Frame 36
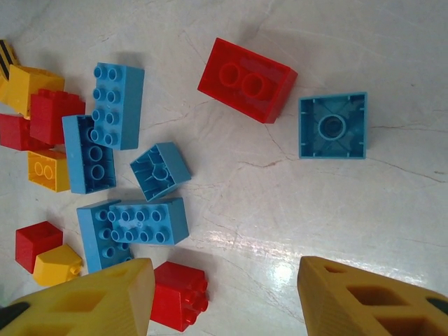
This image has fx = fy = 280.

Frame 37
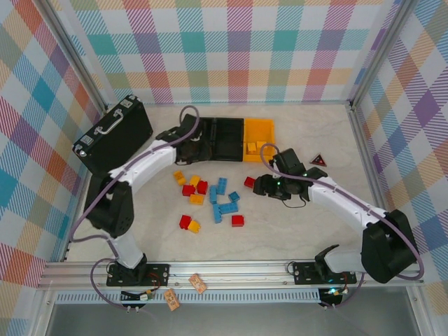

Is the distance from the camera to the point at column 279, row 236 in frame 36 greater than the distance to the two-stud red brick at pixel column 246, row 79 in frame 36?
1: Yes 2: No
1

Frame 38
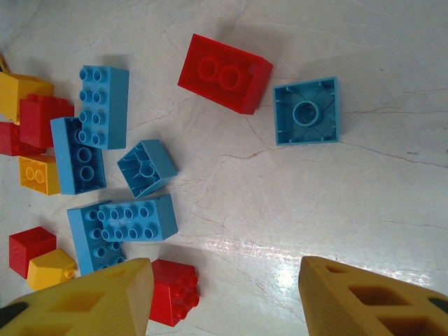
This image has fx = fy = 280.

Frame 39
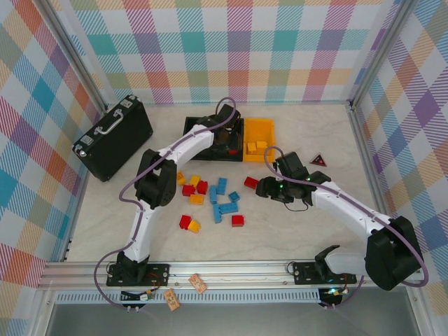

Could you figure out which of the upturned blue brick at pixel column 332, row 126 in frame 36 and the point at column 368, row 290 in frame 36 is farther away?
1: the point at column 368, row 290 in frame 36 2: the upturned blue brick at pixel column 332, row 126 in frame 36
2

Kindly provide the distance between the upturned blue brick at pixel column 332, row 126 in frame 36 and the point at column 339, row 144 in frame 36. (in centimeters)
1.0 centimeters.

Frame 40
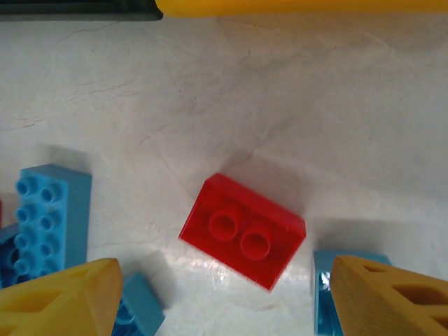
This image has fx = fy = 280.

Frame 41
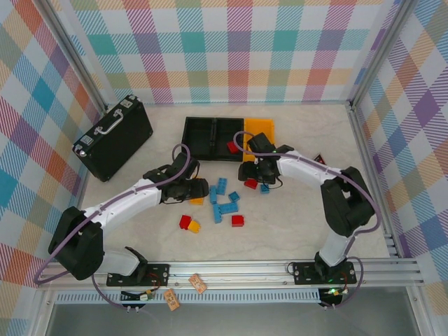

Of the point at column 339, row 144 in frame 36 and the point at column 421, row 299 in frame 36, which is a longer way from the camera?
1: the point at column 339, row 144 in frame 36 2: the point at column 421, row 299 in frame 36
1

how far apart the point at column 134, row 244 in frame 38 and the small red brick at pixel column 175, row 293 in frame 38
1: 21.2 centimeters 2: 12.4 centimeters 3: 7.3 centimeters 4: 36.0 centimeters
3

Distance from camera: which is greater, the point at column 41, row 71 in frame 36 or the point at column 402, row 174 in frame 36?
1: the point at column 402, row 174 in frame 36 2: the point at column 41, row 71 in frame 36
2

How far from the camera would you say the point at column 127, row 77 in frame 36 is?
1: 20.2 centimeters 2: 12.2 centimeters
1

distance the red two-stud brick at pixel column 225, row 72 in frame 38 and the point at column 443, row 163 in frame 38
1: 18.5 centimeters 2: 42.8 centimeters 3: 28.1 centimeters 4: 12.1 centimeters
4

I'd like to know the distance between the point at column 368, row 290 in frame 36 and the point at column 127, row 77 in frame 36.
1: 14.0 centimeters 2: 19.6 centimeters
2

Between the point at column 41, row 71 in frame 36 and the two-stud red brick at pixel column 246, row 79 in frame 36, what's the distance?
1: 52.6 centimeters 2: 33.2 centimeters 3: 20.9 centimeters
3

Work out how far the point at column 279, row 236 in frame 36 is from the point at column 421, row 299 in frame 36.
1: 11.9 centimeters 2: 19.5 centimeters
1

